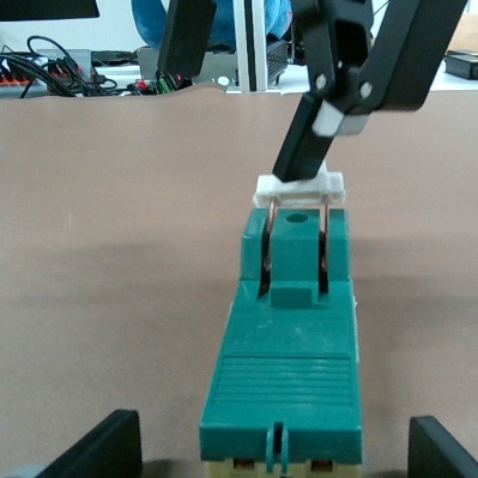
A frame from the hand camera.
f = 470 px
> Tell me the gap between the fingertips and the load switch at 285,377.
Roughly 0.04m.
